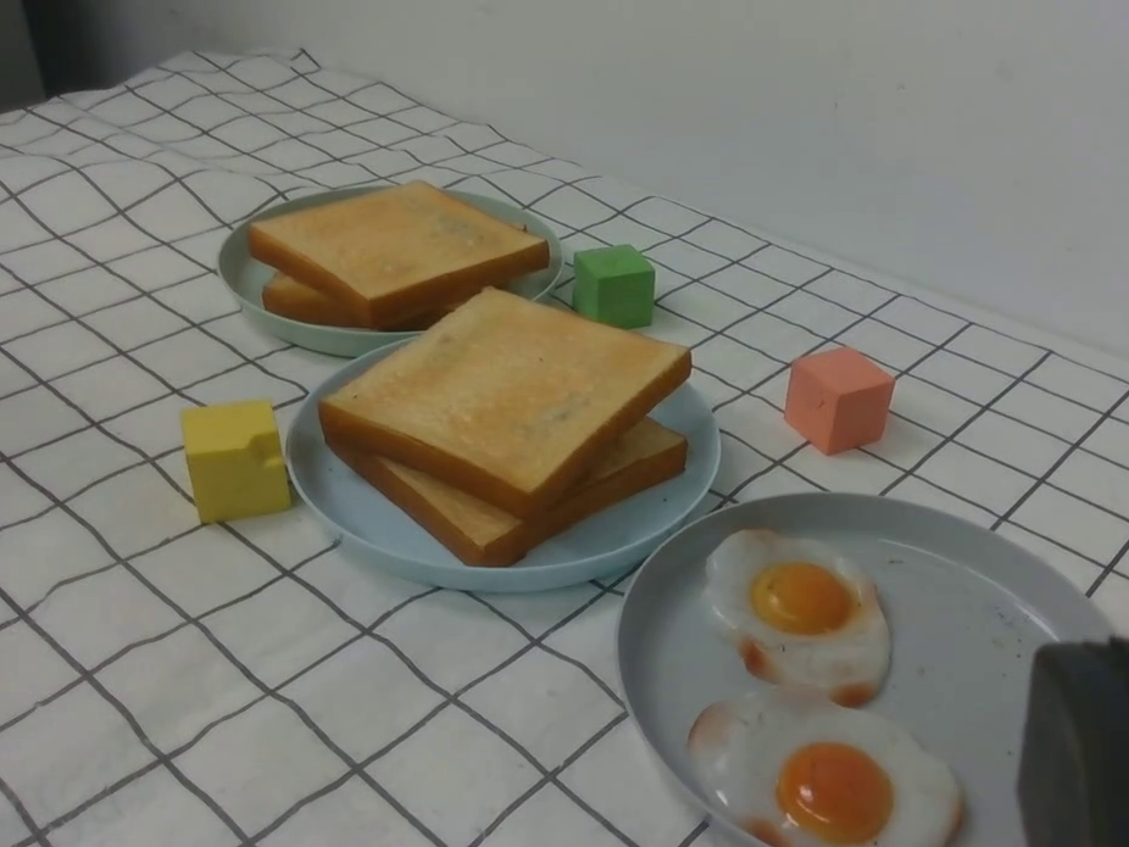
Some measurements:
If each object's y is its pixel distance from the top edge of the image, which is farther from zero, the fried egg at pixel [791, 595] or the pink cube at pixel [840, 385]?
The fried egg
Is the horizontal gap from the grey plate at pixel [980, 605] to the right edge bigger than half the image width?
No
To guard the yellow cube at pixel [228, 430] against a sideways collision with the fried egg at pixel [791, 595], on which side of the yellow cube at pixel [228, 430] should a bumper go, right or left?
Right
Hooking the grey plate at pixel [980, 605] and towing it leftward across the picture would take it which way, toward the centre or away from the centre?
Toward the centre
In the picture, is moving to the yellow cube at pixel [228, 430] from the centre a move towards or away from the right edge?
Away from
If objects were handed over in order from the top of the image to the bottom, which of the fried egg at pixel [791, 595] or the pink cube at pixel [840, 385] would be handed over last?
The fried egg
